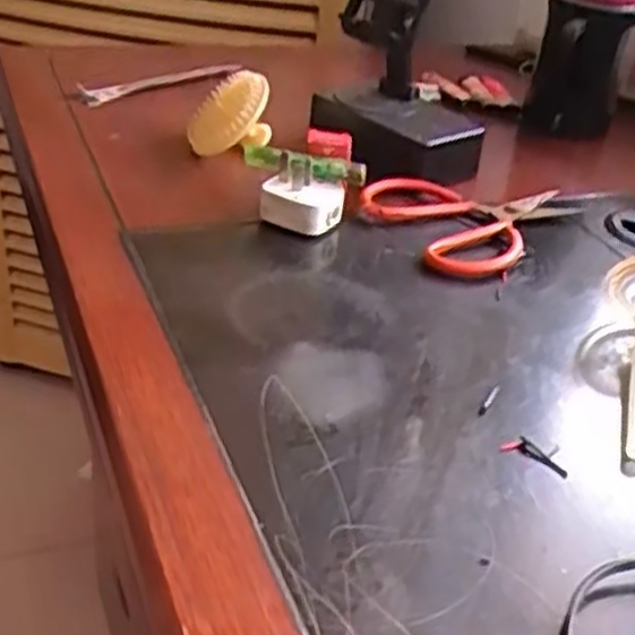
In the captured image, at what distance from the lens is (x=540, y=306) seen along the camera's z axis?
1.662ft

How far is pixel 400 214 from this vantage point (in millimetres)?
583

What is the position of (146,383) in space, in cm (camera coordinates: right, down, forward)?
(-7.8, 3.0, 40.8)

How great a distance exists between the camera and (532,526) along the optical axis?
1.176ft

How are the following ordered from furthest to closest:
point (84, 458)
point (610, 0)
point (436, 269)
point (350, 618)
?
point (84, 458)
point (610, 0)
point (436, 269)
point (350, 618)

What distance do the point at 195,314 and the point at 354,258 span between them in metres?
0.127

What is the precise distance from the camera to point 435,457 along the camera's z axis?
39.0cm

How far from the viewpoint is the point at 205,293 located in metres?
0.470

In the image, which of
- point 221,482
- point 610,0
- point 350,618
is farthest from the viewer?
point 610,0

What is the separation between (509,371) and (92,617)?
37.85 inches

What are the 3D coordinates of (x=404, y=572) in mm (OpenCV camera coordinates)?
(33, 96, 332)

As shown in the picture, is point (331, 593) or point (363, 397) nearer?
point (331, 593)

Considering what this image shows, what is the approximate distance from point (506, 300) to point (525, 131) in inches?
10.37

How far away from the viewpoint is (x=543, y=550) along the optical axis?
34.7 cm

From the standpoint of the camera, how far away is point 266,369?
0.426 m

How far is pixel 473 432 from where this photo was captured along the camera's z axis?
404 mm

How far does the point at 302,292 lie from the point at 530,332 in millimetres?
127

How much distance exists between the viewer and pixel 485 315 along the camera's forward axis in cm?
49.5

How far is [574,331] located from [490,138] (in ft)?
1.049

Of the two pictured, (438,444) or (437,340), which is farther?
(437,340)

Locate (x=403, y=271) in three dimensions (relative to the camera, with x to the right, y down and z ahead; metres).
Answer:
(0.051, -0.027, 0.524)

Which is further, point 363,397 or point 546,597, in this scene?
point 363,397

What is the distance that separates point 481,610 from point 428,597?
20 millimetres
